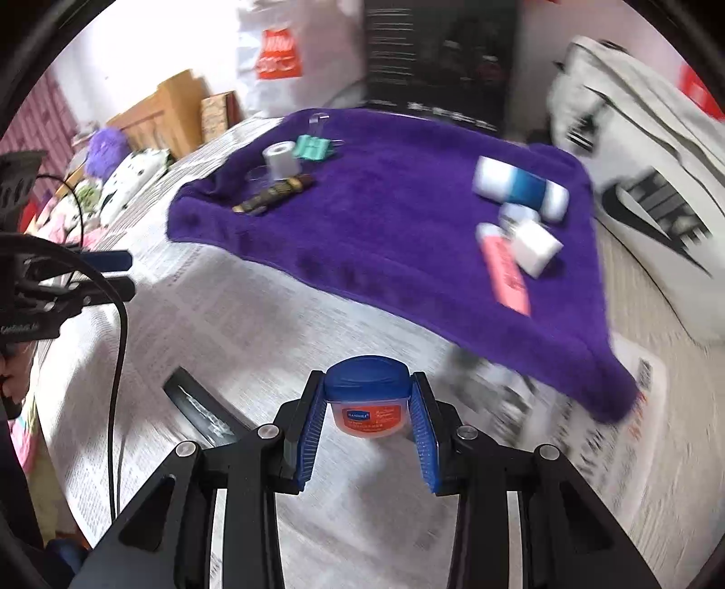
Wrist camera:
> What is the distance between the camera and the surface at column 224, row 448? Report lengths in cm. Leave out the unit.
6.9
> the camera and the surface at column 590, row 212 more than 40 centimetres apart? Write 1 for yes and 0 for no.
0
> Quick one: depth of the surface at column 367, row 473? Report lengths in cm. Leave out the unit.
11.9
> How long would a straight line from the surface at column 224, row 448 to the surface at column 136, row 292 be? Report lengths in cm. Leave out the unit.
21.3
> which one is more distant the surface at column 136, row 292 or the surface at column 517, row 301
surface at column 136, row 292
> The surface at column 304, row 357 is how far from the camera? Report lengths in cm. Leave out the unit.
15.4
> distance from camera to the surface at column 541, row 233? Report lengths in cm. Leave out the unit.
15.4
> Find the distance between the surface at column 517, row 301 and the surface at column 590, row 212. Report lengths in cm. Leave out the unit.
12.2
